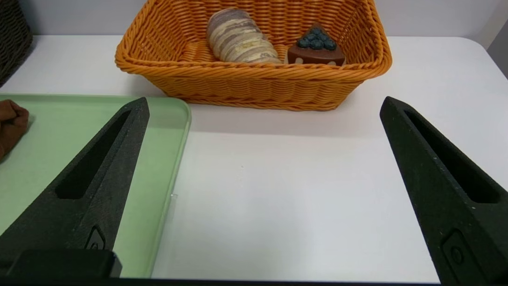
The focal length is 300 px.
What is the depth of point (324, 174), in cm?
31.9
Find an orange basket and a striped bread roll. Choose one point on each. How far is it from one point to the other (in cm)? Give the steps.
Orange basket: pixel (163, 49), depth ≈ 42.0 cm
Striped bread roll: pixel (238, 41), depth ≈ 38.7 cm
Difference in the image plane ≈ 10.4 cm
Depth difference = 42.0 − 38.7 = 3.3 cm
Total distance = √(difference in the image plane² + depth difference²) = √(10.4² + 3.3²) = 10.9 cm
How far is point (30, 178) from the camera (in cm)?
33.4
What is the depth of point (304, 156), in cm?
33.5
